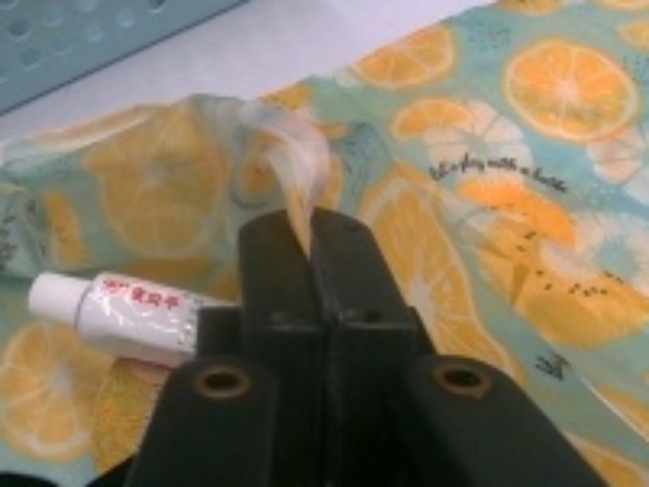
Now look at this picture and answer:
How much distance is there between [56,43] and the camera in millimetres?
271

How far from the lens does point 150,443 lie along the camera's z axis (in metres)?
0.063

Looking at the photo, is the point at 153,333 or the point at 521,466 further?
the point at 153,333

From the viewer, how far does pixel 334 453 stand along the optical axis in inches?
3.31

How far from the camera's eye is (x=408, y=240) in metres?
0.195

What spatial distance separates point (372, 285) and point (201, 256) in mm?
110

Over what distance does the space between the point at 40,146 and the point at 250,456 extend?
173 mm

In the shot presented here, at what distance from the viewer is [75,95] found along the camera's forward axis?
28.8cm

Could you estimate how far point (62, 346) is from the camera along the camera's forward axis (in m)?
0.220

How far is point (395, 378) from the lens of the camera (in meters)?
0.079

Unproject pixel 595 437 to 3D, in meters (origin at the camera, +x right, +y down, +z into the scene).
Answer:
(0.064, 0.046, 0.178)

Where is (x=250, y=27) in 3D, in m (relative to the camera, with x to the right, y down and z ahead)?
(-0.034, -0.099, 0.316)

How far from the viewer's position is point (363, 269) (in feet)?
0.321

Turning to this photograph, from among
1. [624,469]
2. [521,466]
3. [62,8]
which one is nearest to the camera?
[521,466]

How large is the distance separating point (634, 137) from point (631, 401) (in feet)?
0.402

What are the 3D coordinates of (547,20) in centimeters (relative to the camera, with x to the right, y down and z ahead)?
(9.2, -9.3, 30.5)

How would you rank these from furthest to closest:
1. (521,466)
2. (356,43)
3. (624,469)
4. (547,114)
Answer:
(356,43) → (547,114) → (624,469) → (521,466)

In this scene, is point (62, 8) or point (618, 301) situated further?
point (62, 8)

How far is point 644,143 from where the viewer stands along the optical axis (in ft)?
0.901

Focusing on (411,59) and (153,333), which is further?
(411,59)

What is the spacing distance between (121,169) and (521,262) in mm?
112

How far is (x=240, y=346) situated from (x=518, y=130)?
0.709 ft
